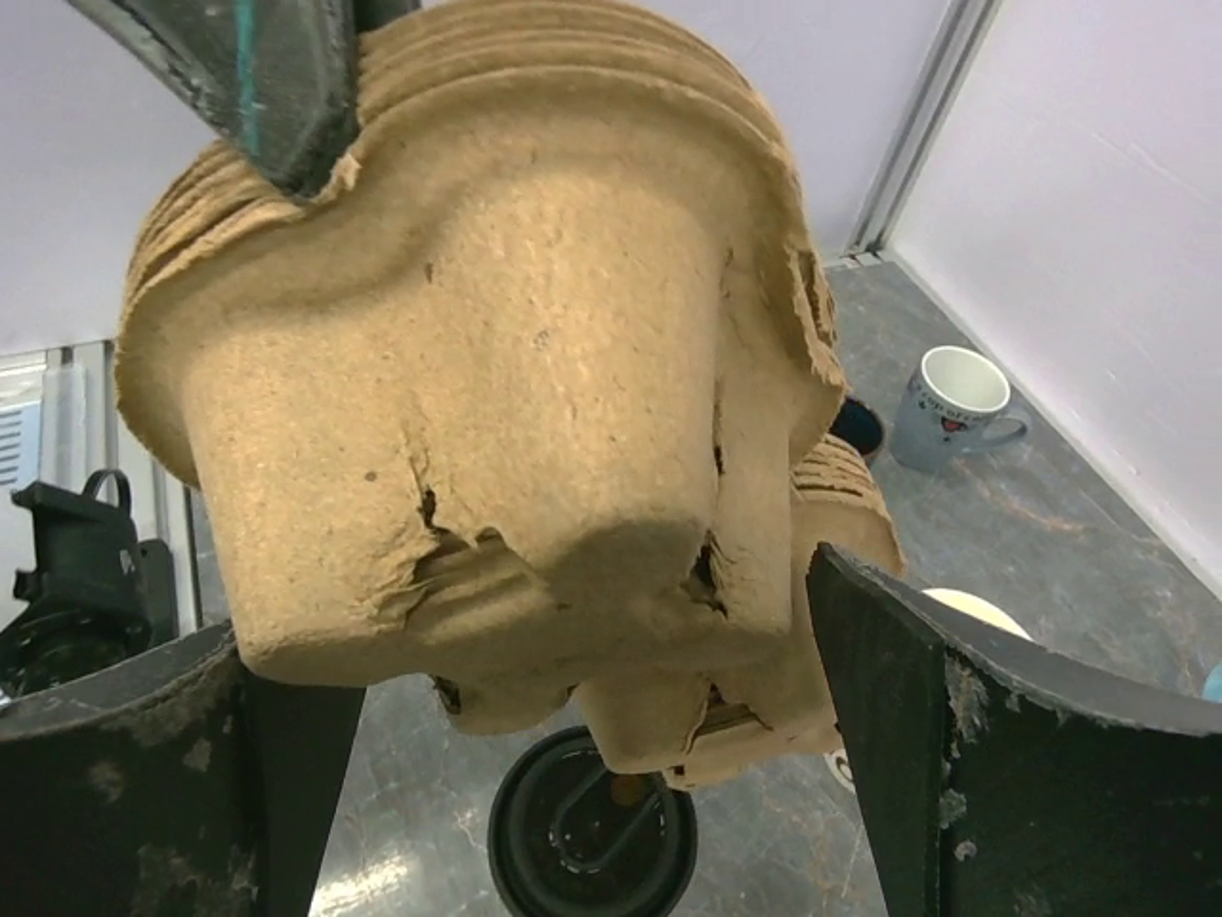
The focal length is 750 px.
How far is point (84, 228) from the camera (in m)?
0.538
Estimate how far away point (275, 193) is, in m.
0.085
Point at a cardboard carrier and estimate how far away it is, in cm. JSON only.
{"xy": [489, 402], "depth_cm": 7.8}
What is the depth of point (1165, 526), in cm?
61.2
